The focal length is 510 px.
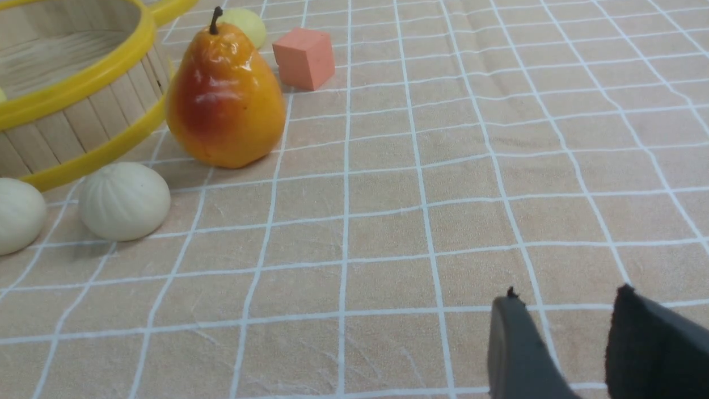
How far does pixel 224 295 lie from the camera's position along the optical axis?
0.284 metres

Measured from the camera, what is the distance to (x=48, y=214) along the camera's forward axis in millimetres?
360

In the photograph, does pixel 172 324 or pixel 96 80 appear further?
pixel 96 80

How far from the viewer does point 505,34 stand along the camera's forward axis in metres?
0.470

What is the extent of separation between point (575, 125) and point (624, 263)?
5.04 inches

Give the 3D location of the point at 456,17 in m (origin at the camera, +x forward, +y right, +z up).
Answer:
(0.507, 0.100, 0.178)

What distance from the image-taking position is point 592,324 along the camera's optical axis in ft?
0.785

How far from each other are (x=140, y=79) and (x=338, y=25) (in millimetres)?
216

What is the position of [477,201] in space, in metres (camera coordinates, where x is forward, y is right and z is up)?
(0.312, 0.075, -0.001)

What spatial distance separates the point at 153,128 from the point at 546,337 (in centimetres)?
33.3

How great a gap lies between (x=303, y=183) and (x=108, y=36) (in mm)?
282

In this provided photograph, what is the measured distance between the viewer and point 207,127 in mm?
337

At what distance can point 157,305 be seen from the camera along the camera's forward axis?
286 millimetres

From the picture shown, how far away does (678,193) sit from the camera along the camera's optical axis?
0.966 ft

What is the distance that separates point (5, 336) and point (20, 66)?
29.2cm

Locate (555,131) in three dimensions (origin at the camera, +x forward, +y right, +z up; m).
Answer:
(0.357, 0.139, 0.047)

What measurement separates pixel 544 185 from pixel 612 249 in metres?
0.060

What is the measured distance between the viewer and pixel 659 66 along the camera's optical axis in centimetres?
39.9

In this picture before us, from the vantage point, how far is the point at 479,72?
1.401 ft

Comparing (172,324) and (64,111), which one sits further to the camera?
(64,111)

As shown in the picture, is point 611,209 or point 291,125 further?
point 291,125
